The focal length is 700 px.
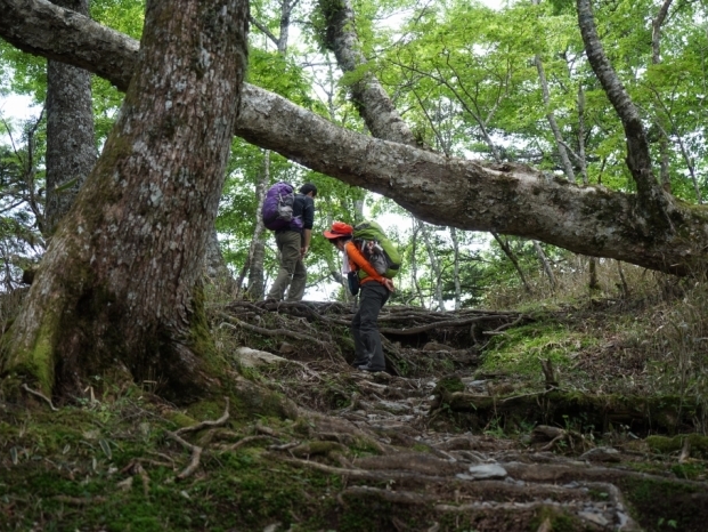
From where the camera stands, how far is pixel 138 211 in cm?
405

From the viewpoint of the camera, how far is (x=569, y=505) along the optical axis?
3.02 meters

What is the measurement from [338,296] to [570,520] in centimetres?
1745

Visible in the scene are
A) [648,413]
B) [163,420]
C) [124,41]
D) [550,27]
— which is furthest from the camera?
[550,27]

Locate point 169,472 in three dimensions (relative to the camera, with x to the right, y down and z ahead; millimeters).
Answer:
(-819, 913, 3131)

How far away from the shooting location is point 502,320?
32.3ft

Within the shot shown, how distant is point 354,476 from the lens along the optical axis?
328 cm

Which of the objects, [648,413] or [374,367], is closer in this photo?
[648,413]

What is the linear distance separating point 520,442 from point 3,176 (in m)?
12.7

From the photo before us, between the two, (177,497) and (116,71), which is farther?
(116,71)

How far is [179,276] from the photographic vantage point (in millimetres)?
4227

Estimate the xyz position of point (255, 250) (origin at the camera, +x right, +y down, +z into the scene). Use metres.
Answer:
(-1.95, -0.31, 14.01)

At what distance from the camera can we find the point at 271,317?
28.4 ft

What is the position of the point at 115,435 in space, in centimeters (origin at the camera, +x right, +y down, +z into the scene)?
(-113, 81, 336)

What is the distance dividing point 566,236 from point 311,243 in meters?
11.4

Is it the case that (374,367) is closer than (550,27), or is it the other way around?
(374,367)

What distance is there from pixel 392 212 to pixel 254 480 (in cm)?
2143

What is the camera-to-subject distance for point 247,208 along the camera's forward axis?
1807cm

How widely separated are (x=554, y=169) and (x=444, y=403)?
16.6 metres

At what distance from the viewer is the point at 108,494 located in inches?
113

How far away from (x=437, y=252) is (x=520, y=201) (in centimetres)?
1334

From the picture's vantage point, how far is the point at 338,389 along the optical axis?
6556mm

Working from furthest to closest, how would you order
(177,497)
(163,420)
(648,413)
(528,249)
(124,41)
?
1. (528,249)
2. (124,41)
3. (648,413)
4. (163,420)
5. (177,497)
